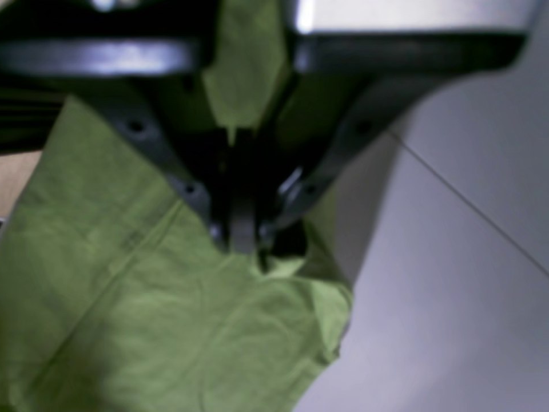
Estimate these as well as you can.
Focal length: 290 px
From the look of it, the spot at x=202, y=285 is 22 centimetres from the camera.
Looking through the camera, the T-shirt at x=141, y=320 is about 23 centimetres away.
The scene depth at the spot at x=494, y=372 is 24 centimetres.
The camera's distance to the spot at x=423, y=381 comes out to 24 centimetres.
